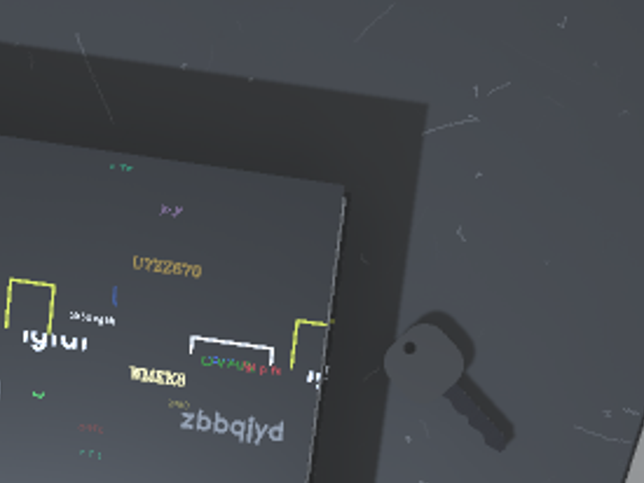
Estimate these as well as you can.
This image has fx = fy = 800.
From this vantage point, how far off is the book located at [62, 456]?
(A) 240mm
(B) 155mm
A
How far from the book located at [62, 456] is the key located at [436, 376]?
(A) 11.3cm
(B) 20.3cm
A
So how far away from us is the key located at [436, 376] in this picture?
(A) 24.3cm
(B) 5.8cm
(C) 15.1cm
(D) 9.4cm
A
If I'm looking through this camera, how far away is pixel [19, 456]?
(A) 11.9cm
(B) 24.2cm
B
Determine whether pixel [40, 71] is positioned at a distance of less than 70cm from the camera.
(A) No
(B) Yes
B
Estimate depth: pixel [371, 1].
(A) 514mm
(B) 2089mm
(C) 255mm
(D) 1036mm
C
